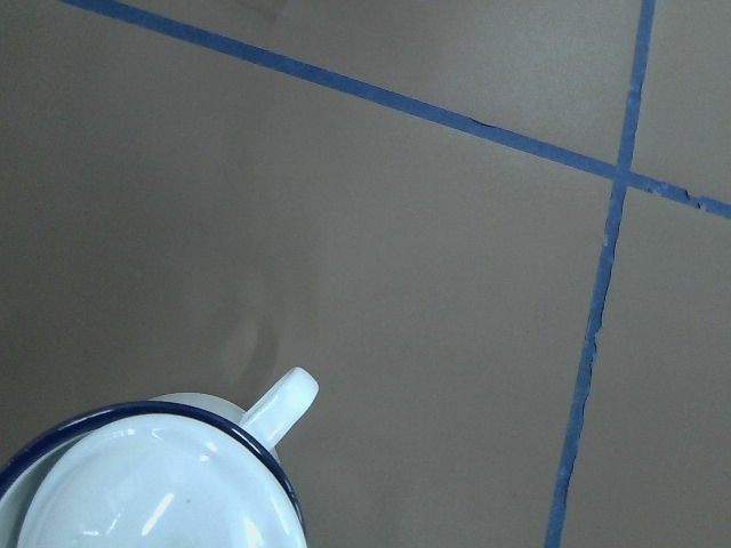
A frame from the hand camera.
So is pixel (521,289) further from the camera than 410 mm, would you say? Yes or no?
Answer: No.
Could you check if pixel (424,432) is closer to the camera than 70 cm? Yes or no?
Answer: Yes.
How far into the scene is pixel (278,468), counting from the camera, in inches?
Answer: It's roughly 7.2 in from the lens.
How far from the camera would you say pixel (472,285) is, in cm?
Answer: 30.4 cm, roughly.
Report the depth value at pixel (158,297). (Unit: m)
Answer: Approximately 0.274 m.
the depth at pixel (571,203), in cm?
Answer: 32.1 cm.
